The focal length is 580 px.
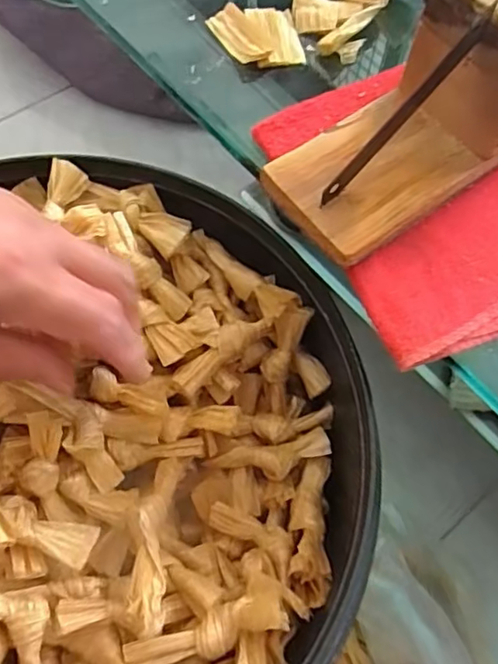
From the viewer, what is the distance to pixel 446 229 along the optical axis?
0.905 ft

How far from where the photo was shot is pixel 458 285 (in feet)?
0.862

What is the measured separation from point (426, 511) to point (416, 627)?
21.1cm

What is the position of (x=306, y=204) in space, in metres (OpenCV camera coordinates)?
(0.026, -0.057, 0.258)

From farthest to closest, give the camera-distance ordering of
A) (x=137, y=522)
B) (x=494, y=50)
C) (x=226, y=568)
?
(x=226, y=568) > (x=137, y=522) > (x=494, y=50)

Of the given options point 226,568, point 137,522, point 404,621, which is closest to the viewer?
point 137,522

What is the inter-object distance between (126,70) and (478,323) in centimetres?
69.0

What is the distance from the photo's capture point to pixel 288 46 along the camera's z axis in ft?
1.075

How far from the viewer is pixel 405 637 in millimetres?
464

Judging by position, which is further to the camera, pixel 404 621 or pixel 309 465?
pixel 404 621

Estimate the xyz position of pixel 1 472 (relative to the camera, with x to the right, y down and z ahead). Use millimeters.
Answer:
(-115, 65, 279)

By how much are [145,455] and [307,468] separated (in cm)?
9.0

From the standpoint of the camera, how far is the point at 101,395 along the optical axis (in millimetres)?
304

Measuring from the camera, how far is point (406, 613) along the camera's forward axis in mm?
466

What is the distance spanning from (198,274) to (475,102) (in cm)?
17.1

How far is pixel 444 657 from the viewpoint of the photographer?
45.1cm

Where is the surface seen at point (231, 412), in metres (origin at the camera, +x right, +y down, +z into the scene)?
(-0.009, 0.042, 0.311)

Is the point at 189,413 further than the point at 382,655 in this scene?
No

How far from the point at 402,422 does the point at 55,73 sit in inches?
27.58

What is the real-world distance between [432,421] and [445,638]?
264 mm

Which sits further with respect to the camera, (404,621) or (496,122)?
(404,621)

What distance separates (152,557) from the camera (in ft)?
0.903

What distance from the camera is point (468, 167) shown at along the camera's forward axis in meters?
0.271
